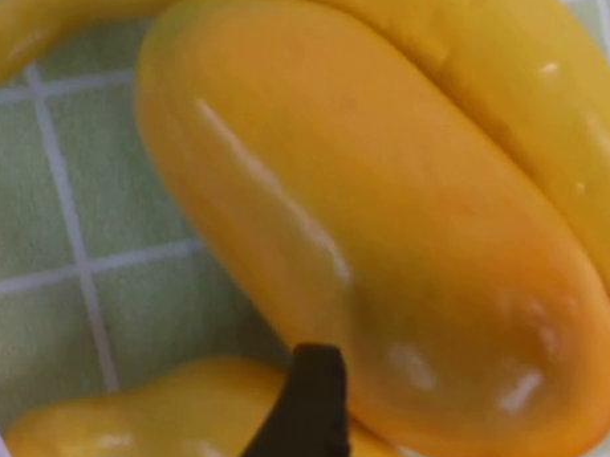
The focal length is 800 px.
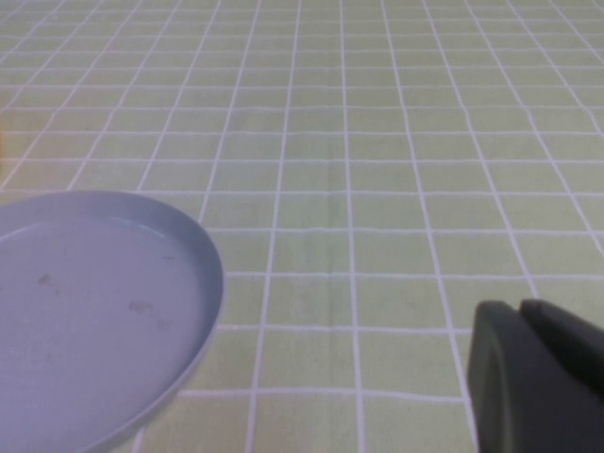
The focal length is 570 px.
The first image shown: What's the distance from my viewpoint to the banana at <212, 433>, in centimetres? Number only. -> 15.5
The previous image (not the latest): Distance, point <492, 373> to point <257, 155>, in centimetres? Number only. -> 5.6
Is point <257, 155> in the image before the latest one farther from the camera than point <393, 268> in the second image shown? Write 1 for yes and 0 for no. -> 0
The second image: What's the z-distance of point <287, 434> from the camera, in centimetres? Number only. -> 25.3
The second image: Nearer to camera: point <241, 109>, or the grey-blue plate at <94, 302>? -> grey-blue plate at <94, 302>
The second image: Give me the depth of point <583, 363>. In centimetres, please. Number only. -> 9.0
